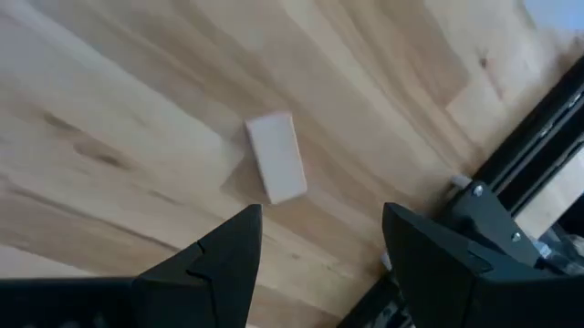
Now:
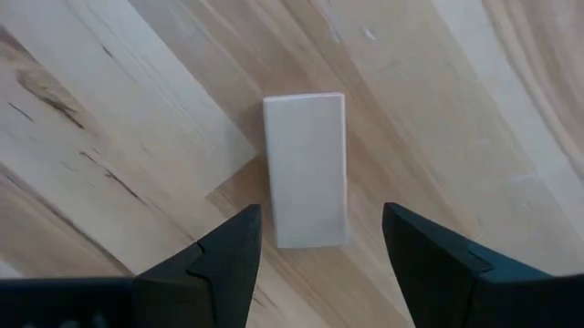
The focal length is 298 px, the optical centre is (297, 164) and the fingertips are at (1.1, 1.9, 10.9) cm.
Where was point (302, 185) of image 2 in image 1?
[279, 167]
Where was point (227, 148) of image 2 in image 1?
[225, 156]
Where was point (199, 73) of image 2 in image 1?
[200, 116]
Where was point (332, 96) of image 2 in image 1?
[284, 115]
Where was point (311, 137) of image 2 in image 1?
[279, 140]
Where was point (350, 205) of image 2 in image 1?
[303, 170]
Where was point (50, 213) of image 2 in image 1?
[114, 229]
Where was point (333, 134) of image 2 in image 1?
[290, 136]
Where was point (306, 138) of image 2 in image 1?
[276, 142]
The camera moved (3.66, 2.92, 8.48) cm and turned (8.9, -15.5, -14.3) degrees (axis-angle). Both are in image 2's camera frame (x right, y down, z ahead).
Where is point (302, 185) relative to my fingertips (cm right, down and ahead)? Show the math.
In image 1: (279, 167)
Lens distortion: small
Corrected for the turn = (279, 167) rotated by (-8.9, 15.5, 14.3) degrees = (354, 220)
Shift in x = 354 − 302 = 52 px
Pixels from centre = 354 − 297 = 57 px
Depth = (focal length × move right − pixels from centre × move ahead) / shift = (298 × 3.66 − 57 × 8.48) / 52 = (1090.68 − 483.36) / 52 = 607.32 / 52 = 11.7 cm
Right of the camera = (x − centre x) × depth / focal length = (302 − 297) × 11.7 / 298 = 0.2 cm
Down from the camera = (y − centre y) × depth / focal length = (185 − 164) × 11.7 / 298 = 0.8 cm
Offset = (right, down, depth) − fingertips = (0.2, 0.8, 11.7) − (1.1, 1.9, 10.9) = (-0.9, -1.1, 0.8) cm
Between the fingers? maybe
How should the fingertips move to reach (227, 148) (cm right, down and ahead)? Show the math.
In image 1: (225, 156)
Lens distortion: small
Corrected for the turn = (225, 156) rotated by (-8.9, 15.5, 14.3) degrees = (305, 195)
Shift in x = 305 − 227 = 78 px
Pixels from centre = 305 − 297 = 8 px
Depth = (focal length × move right − pixels from centre × move ahead) / shift = (298 × 3.66 − 8 × 8.48) / 78 = (1090.68 − 67.84) / 78 = 1022.84 / 78 = 13.1 cm
Right of the camera = (x − centre x) × depth / focal length = (227 − 297) × 13.1 / 298 = -3.1 cm
Down from the camera = (y − centre y) × depth / focal length = (148 − 164) × 13.1 / 298 = -0.7 cm
Offset = (right, down, depth) − fingertips = (-3.1, -0.7, 13.1) − (1.1, 1.9, 10.9) = (-4.2, -2.6, 2.2) cm
Between the fingers? no
